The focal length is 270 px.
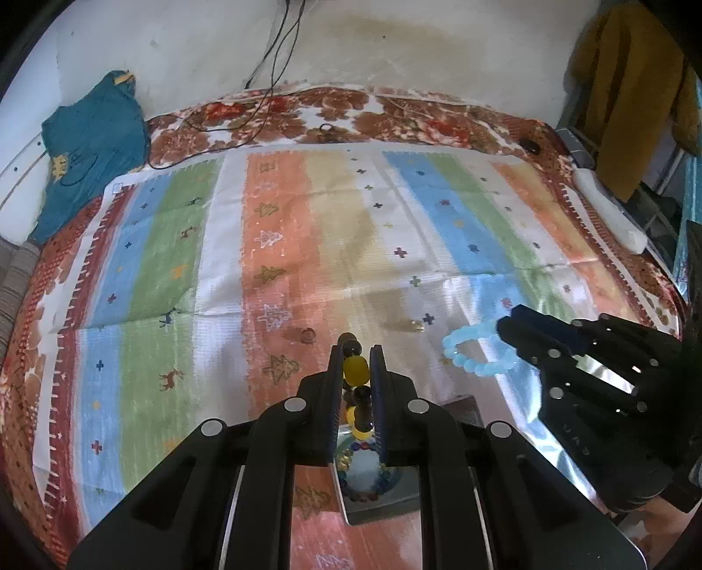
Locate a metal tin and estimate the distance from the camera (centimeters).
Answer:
(377, 504), 20.4 centimeters

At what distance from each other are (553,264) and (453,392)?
1.230 feet

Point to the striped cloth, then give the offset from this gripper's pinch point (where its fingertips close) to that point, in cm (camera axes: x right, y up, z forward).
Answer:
(307, 246), offset (-7.0, 9.8, 25.7)

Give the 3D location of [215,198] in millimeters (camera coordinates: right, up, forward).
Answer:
(-254, 164, 422)

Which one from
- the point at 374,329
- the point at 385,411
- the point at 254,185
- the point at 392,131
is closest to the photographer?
the point at 385,411

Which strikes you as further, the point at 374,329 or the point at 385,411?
the point at 374,329

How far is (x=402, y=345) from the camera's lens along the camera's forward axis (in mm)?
316

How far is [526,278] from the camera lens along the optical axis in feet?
1.33

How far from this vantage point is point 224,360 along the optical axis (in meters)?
0.27

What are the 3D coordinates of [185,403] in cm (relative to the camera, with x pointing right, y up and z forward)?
(-18.8, -12.6, 23.5)

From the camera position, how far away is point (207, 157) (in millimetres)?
502

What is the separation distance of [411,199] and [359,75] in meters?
0.58

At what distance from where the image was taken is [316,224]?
41.4cm

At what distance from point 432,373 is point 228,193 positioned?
0.45 metres

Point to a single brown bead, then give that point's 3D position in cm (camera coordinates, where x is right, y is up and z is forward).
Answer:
(308, 336), at (-5.6, -5.5, 31.1)

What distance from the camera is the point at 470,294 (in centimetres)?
36.4

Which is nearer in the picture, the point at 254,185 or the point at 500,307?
the point at 500,307

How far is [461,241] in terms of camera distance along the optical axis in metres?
0.43

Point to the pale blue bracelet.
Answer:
(476,351)

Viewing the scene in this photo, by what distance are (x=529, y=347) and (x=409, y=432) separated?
102mm

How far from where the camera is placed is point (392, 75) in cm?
69.5
